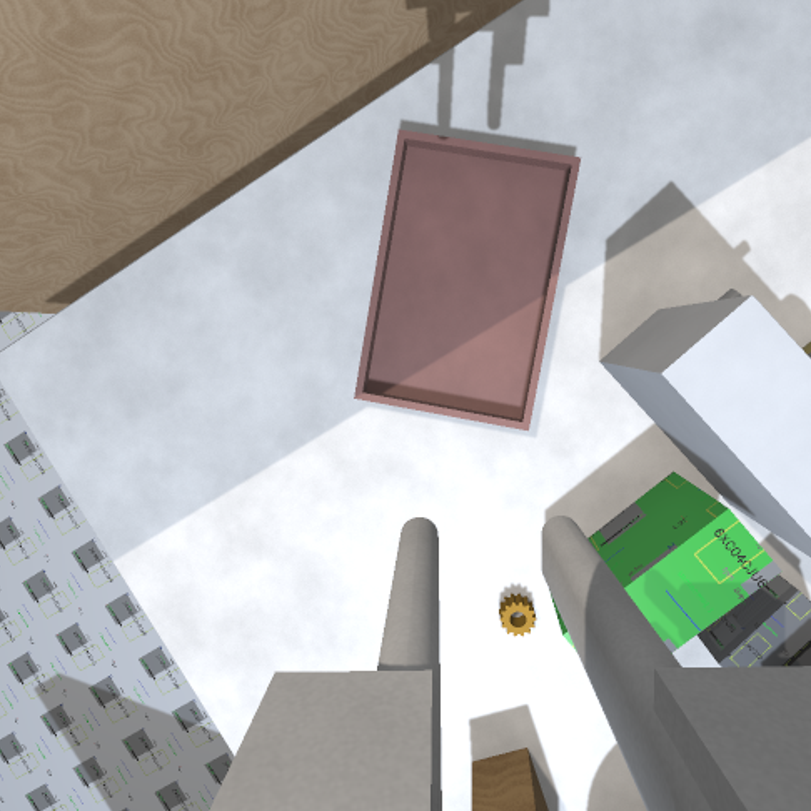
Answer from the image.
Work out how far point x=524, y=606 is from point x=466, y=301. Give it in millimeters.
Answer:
260
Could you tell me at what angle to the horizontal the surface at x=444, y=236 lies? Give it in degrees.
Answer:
0
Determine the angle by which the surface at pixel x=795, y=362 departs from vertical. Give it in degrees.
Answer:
90
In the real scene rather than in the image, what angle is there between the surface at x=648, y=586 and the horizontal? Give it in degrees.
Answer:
0
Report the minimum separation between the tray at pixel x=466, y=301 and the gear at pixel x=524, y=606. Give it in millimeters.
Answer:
146
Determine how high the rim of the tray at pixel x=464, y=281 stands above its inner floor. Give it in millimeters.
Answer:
18
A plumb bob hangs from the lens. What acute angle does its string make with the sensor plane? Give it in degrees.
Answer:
80
